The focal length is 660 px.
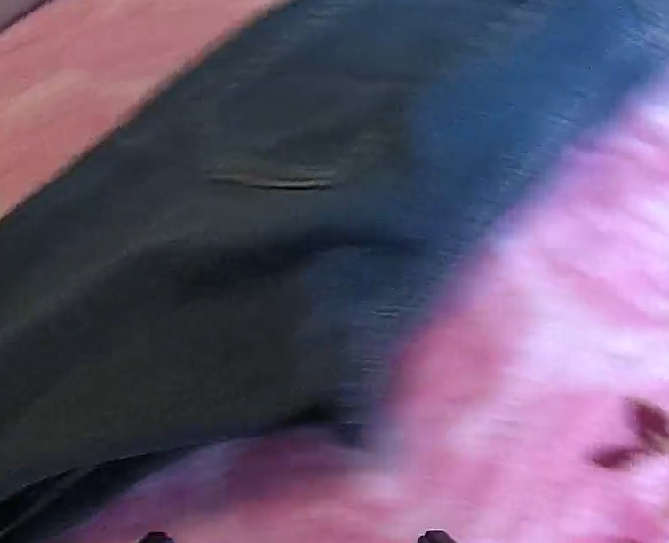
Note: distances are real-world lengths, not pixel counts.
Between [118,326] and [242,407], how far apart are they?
6.6cm

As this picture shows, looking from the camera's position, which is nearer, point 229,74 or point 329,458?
point 329,458

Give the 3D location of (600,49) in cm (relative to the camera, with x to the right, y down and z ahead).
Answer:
(11.9, -10.4, 27.2)

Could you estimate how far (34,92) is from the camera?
0.43 meters

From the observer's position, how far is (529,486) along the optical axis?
181mm

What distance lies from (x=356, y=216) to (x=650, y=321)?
109mm

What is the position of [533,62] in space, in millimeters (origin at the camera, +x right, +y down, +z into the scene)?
(85, -92, 266)

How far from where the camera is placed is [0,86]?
18.10 inches

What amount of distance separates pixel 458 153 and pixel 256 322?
0.328 ft

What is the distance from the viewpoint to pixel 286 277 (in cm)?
23.1

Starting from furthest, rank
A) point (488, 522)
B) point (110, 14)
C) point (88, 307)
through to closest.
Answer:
1. point (110, 14)
2. point (88, 307)
3. point (488, 522)

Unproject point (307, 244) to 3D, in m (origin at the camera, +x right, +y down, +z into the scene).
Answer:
(-0.009, -0.010, 0.237)

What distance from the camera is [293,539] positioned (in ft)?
0.63

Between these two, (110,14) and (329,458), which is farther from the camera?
(110,14)

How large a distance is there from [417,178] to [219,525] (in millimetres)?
140

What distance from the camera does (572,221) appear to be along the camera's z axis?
0.785 feet

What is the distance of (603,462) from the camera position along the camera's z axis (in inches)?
7.07

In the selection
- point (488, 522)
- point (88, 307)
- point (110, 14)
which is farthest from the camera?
point (110, 14)

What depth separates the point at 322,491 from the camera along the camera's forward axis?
0.651 feet

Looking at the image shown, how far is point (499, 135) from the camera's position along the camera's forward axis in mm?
253

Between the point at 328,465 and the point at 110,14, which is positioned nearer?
the point at 328,465

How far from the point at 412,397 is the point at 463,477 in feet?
0.11

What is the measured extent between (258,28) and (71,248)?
164 mm
